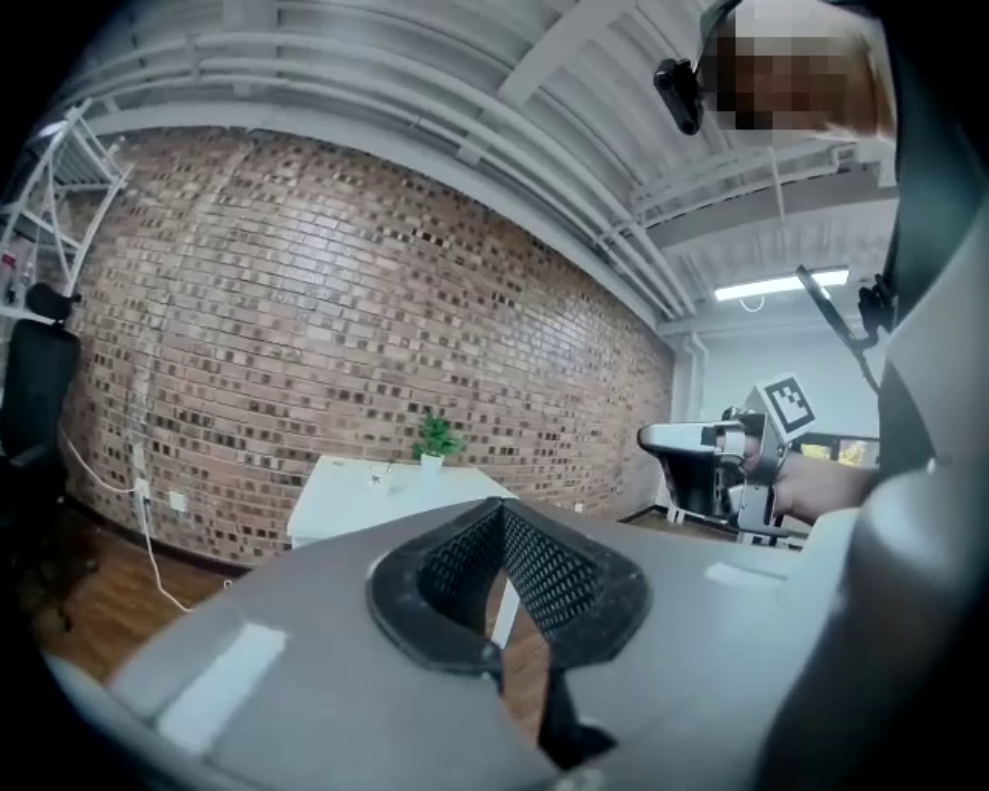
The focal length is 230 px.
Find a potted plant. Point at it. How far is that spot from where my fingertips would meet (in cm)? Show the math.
Where the fingertips would meet: at (514, 497), depth ≈ 11.0 cm
Potted plant: at (438, 444), depth ≈ 102.1 cm
Forward = object depth - fingertip depth = 102.1 - 11.0 = 91.1 cm
Right of the fingertips ≈ -28.0 cm
Down from the fingertips ≈ 19.0 cm
Straight-line distance = √(forward² + right² + down²) = √(91.1² + (-28.0)² + 19.0²) = 97.2 cm
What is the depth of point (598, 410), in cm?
190.9
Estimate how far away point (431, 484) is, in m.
0.917
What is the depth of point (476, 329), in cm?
127.9
